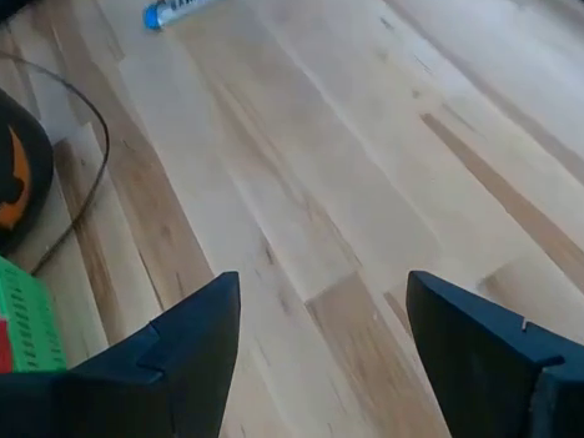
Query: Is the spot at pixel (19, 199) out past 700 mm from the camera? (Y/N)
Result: N
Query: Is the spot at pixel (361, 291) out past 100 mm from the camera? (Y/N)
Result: Y
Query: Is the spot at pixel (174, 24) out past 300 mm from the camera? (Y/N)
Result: Y
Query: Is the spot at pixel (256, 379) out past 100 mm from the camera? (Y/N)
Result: Y
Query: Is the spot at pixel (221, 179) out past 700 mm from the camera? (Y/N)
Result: N
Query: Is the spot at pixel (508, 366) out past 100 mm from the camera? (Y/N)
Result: N
